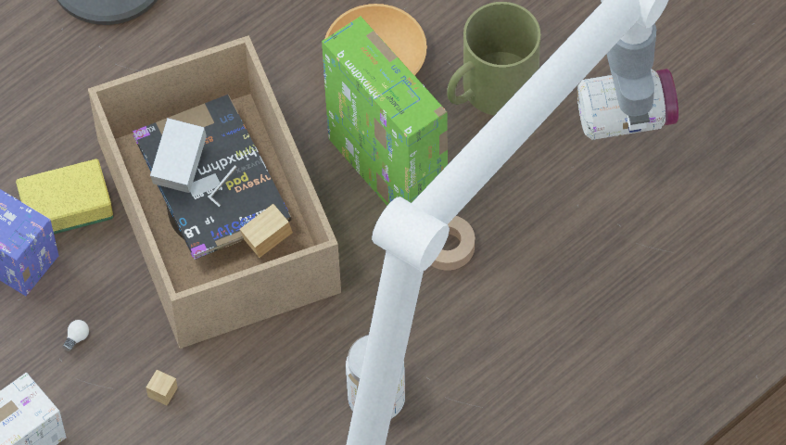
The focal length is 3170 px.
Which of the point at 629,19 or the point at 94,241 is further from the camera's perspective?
the point at 94,241

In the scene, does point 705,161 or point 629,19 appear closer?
point 629,19

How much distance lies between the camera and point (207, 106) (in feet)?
12.322

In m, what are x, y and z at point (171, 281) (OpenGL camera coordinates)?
(-0.260, -0.069, -3.716)

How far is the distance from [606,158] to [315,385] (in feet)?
1.493

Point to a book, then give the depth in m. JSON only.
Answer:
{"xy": [213, 165], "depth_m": 3.719}

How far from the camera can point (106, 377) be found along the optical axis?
366.1cm

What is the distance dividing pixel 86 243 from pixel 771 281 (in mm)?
806

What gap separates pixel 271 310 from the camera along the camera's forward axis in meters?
3.680

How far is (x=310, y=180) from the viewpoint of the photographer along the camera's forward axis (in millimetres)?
3782

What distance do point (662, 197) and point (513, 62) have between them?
0.838 ft

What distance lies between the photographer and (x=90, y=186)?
3740mm

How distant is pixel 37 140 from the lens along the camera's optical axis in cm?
381.5

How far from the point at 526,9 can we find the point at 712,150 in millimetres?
280

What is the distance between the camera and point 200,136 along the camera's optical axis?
3684 mm

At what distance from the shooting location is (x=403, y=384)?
359.0 centimetres

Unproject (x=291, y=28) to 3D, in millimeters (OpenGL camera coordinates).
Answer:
(-124, 238, -3885)
